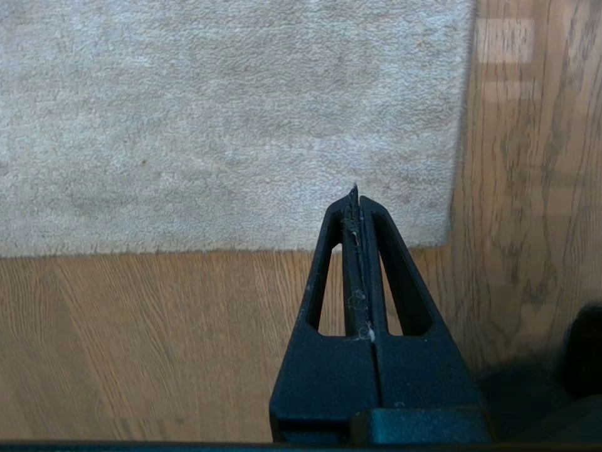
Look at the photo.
- Can you tell me whether pixel (1, 313) or pixel (250, 102) is closer to the camera? Use a full sentence.
- From the camera's viewpoint, the closer of pixel (1, 313) and pixel (250, 102) is pixel (250, 102).
- Let me know whether pixel (110, 407) is farther from the camera than 30 inches. (yes/no)
- No.
- Which sits closer to the camera, pixel (123, 329) or pixel (583, 248), in this frame? Use a full sentence.
- The nearer to the camera, of pixel (123, 329) and pixel (583, 248), is pixel (583, 248).
- What's the range from the camera to pixel (39, 67)? Report lengths in inches. Use a full sentence.
- The estimated depth of pixel (39, 67) from the camera is 16.9 inches.
- I want to know how far pixel (150, 59) is from the camera. Report lengths in inches. Use a full sentence.
- The picture puts pixel (150, 59) at a depth of 16.4 inches.
